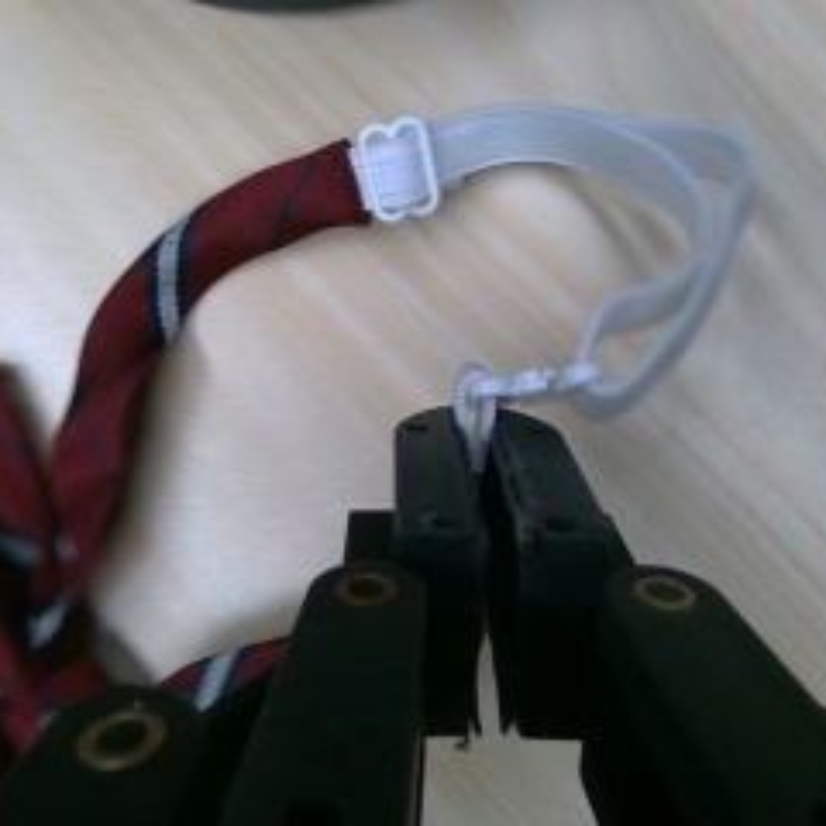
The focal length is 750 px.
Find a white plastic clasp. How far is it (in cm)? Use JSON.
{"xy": [394, 160], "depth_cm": 12.4}
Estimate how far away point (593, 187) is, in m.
0.136
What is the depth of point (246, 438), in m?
0.142
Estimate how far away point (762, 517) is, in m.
0.136
